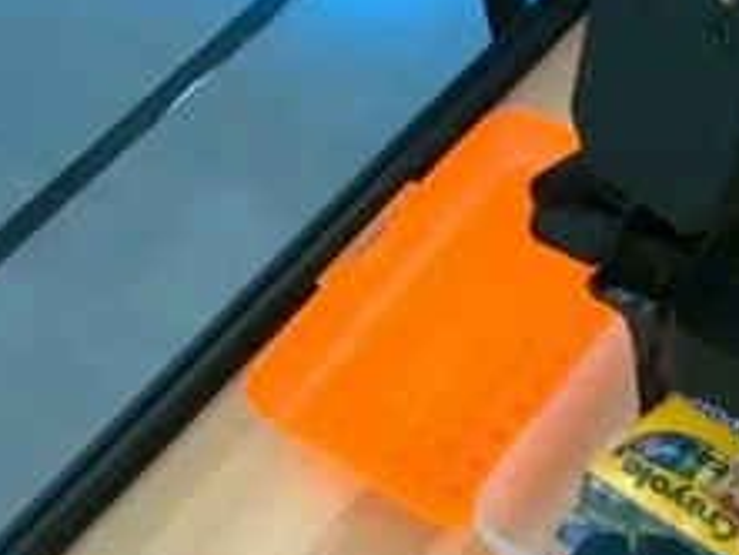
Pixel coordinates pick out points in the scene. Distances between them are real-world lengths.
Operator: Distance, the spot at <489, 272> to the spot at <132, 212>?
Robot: Approx. 1.52 meters.
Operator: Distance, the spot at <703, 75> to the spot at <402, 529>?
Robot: Approx. 0.28 meters.
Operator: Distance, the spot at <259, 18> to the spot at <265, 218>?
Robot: Approx. 0.56 meters.
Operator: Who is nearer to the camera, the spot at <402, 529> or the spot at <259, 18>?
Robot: The spot at <402, 529>.
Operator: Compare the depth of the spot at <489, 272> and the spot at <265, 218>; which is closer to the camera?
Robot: The spot at <489, 272>.
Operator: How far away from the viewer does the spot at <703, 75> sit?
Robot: Approx. 0.25 meters.
